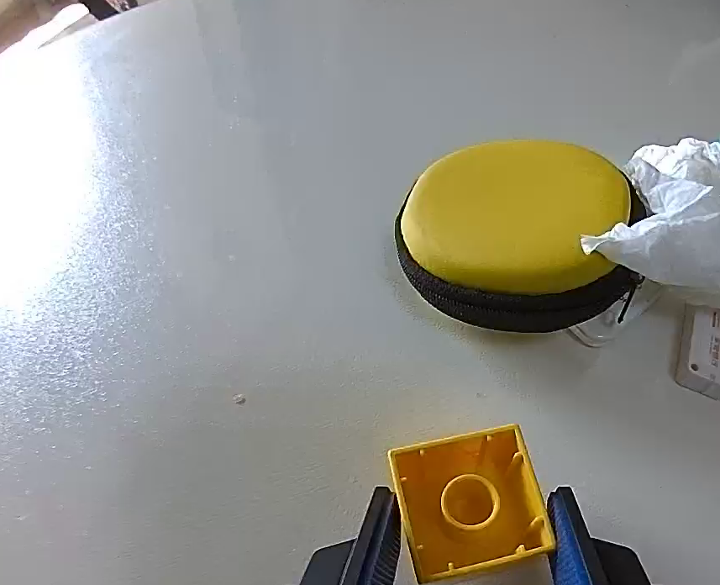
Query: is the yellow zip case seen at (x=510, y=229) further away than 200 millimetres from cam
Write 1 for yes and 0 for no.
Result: 0
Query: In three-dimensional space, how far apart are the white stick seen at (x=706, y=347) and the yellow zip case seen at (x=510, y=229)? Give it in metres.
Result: 0.078
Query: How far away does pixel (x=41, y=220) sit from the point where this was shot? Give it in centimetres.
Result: 22.1
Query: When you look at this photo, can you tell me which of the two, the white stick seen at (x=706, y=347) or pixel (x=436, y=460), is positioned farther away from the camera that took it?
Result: white stick seen at (x=706, y=347)
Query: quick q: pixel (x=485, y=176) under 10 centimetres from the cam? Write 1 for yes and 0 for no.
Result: 0
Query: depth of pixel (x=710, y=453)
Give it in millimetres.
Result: 129
